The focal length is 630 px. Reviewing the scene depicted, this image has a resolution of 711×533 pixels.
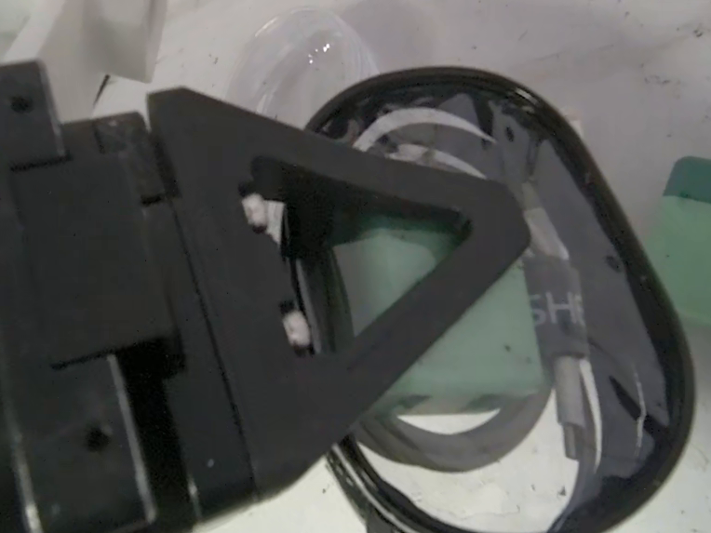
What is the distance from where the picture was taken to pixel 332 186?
124 mm

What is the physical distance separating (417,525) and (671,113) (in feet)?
0.600

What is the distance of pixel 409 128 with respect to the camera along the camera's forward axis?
0.508ft

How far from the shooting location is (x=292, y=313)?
104 millimetres

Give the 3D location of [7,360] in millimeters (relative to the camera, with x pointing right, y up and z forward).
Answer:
(-41, -10, 72)

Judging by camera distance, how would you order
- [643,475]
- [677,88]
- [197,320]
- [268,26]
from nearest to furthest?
[197,320] → [643,475] → [677,88] → [268,26]

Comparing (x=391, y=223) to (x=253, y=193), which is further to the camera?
(x=391, y=223)

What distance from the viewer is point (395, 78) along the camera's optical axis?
0.153 meters

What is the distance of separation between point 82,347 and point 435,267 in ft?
0.233

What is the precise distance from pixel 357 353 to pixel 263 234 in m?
0.024

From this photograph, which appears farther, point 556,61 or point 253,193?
point 556,61

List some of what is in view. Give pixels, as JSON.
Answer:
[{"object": "black-rimmed case", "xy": [616, 347]}]

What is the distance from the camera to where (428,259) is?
13.4cm

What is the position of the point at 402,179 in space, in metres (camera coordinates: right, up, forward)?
(0.009, 0.017, 0.130)

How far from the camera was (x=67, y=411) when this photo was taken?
0.072 meters

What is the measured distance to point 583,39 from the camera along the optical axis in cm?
25.9

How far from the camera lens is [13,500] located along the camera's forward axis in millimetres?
91

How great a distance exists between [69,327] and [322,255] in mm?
68
